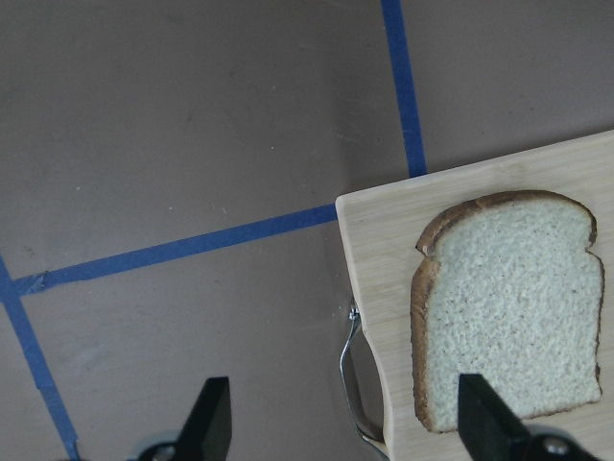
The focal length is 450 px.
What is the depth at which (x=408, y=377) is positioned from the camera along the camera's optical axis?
26.2 centimetres

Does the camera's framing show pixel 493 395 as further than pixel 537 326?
No

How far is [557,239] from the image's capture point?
9.16 inches

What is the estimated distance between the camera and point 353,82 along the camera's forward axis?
0.232m

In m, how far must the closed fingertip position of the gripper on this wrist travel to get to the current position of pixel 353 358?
0.114

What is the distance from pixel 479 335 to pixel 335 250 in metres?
0.092

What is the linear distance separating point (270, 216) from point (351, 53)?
0.095 metres

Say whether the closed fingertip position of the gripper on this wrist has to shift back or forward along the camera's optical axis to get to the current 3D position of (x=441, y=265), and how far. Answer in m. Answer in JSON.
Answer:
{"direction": "forward", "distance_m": 0.071}

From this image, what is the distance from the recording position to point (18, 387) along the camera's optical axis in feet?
0.853

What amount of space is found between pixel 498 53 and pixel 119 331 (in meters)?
0.258

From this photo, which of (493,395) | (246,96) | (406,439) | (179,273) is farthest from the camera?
(406,439)

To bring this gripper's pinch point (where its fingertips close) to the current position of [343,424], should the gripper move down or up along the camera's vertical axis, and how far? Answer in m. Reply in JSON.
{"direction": "down", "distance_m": 0.066}

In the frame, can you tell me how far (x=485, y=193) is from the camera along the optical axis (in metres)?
0.237

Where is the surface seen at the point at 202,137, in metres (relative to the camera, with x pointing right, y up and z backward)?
(-0.055, 0.048, -0.233)

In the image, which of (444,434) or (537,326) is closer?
(537,326)

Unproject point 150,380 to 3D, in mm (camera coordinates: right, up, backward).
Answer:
(-94, -89, -265)

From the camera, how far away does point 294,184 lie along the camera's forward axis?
0.795ft

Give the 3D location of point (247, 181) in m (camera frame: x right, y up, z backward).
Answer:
(-0.033, 0.027, -0.240)

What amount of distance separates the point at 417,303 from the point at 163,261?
0.141m

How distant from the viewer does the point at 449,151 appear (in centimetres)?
24.5

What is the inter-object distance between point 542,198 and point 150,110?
20.4 cm

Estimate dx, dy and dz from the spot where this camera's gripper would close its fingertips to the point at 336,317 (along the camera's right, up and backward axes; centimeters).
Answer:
(0.4, 0.6, -10.5)

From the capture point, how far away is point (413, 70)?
23.2 centimetres

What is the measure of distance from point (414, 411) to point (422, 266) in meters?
0.094

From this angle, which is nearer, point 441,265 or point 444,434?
point 441,265

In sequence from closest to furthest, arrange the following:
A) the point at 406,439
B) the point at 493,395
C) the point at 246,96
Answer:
the point at 493,395
the point at 246,96
the point at 406,439

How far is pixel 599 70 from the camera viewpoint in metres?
0.240
